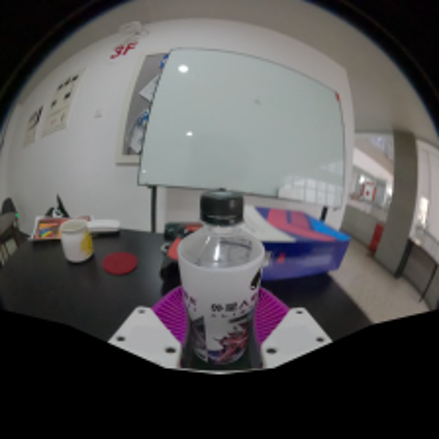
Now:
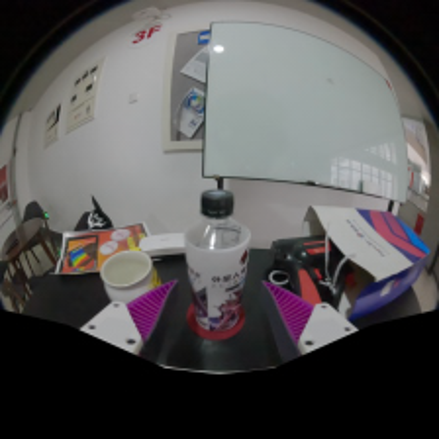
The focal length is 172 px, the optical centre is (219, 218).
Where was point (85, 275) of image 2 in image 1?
[50, 240]
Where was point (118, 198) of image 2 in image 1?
[76, 203]
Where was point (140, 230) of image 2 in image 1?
[88, 219]
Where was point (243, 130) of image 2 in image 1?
[171, 148]
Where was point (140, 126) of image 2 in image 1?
[100, 139]
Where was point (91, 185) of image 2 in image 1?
[55, 189]
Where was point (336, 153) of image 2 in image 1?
[250, 165]
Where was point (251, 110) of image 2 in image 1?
[179, 132]
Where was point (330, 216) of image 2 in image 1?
hidden
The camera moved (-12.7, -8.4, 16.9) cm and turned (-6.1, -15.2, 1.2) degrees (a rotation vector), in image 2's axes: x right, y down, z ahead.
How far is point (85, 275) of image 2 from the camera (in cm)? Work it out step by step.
In image 1: (50, 240)
Lens distortion: too large to triangulate
Estimated depth: about 27.6 cm
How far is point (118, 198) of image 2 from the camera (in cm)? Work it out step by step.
In image 1: (76, 203)
Lens distortion: too large to triangulate
Estimated depth: about 123.1 cm
